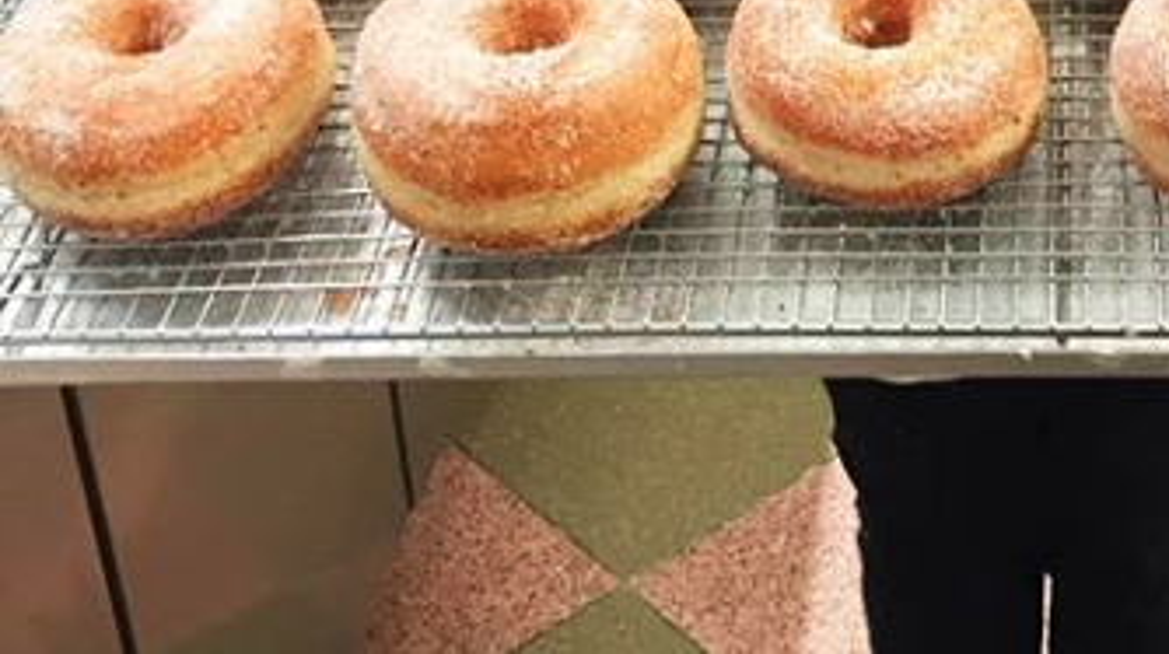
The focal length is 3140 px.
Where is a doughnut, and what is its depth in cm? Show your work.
Location: (526, 99)
Endpoints: (351, 127), (701, 71)
Apparent size = √((701 - 351)² + (127 - 71)²) = 354 px
Physical size ≈ 9.5 cm
Depth = focal length × physical size / apparent size = 3140 × 9.5 / 354 = 84.3 cm
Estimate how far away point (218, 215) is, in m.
0.845
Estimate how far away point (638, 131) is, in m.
0.842
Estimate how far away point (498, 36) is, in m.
0.868
